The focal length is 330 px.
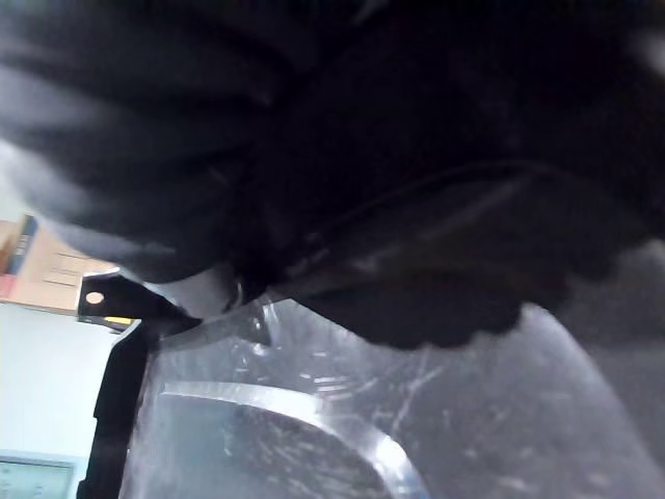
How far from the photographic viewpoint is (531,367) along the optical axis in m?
0.071

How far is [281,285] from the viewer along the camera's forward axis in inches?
3.82

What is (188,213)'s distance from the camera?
73 mm

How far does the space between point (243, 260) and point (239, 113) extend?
0.042 metres

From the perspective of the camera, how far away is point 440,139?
6.6 centimetres

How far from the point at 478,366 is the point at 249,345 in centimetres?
6.8

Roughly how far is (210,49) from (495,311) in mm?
73

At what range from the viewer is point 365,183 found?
7.5 centimetres

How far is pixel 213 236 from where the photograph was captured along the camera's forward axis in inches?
3.26

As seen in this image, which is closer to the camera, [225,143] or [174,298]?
[225,143]

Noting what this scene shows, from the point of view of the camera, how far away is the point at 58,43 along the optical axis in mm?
44

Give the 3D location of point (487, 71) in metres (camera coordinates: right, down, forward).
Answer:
(0.034, -0.039, 0.065)

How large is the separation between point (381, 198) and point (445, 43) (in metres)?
0.035

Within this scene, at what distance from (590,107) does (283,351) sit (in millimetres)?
88

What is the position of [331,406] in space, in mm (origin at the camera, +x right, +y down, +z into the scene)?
(4, 35, 83)

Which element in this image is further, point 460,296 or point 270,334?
point 270,334

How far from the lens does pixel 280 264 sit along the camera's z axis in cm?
9.3

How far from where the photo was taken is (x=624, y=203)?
5.2 cm

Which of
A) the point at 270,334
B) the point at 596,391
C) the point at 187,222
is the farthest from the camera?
the point at 270,334

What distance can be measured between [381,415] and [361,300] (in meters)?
0.027

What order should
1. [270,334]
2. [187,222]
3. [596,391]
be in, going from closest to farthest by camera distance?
[596,391], [187,222], [270,334]

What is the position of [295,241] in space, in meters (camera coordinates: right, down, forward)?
(-0.006, -0.007, 0.088)

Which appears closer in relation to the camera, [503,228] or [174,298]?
[503,228]
